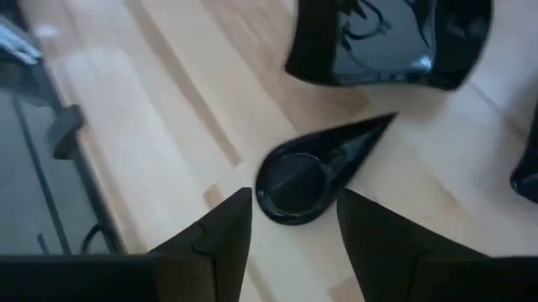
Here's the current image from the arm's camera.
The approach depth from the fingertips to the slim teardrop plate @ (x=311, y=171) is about 2 inches.
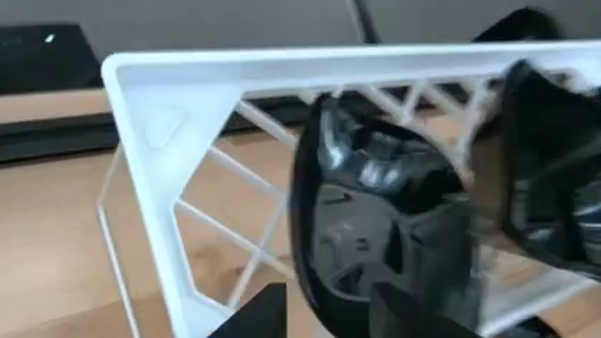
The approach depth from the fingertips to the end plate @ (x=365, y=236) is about 3 inches.
